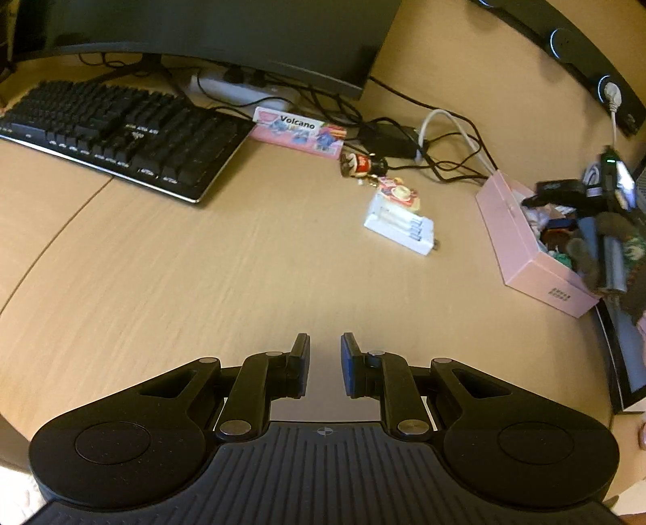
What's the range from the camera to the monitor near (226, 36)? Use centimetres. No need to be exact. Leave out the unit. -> 28
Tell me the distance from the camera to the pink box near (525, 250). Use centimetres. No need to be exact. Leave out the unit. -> 32
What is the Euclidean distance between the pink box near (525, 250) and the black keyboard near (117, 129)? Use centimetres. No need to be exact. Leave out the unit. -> 50
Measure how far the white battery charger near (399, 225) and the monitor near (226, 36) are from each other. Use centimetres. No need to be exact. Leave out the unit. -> 32
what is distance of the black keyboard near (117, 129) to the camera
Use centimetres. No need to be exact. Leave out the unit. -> 25
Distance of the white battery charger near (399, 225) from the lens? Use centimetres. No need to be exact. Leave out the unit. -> 32
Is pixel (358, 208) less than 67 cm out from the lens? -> Yes
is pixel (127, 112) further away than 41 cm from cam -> No
